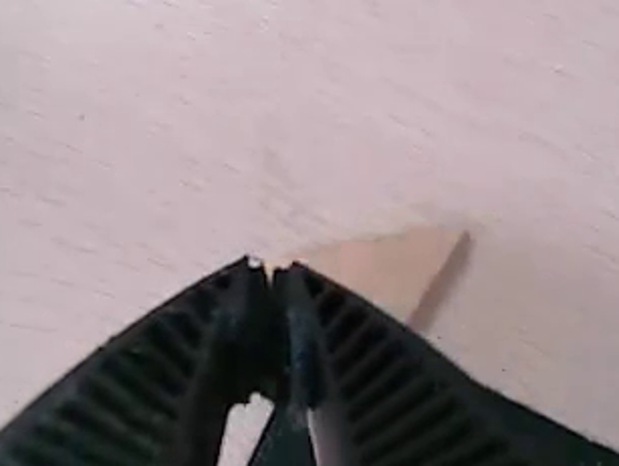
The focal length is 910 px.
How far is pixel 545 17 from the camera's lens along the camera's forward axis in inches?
6.76

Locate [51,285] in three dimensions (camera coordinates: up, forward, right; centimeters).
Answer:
(-1.0, 17.1, -4.7)

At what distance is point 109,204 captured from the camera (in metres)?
0.172

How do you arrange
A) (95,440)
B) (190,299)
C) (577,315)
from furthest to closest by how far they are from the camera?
(577,315) > (190,299) > (95,440)

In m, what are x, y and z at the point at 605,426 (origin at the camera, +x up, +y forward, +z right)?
(-0.035, 0.168, 0.054)

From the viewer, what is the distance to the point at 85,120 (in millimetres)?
173

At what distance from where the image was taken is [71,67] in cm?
17.4

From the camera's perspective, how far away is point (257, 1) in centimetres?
17.3

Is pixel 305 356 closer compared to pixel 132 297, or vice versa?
pixel 305 356

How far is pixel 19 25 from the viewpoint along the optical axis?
17.5cm

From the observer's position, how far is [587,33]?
0.562 ft

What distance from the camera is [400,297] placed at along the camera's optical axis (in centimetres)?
16.9

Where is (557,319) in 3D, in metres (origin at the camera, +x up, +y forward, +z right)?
(-0.016, 0.169, 0.046)

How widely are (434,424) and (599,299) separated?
0.264 ft

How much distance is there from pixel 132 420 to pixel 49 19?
101 mm

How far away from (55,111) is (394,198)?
0.217 feet

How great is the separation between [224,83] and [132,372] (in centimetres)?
7.9

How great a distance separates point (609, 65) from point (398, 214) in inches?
1.94

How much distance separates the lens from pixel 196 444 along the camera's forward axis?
0.102 m

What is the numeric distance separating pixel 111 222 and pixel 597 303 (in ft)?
0.299

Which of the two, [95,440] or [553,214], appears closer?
[95,440]

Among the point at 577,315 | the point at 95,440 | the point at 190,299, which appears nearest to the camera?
the point at 95,440

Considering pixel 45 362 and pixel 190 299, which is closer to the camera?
pixel 190 299
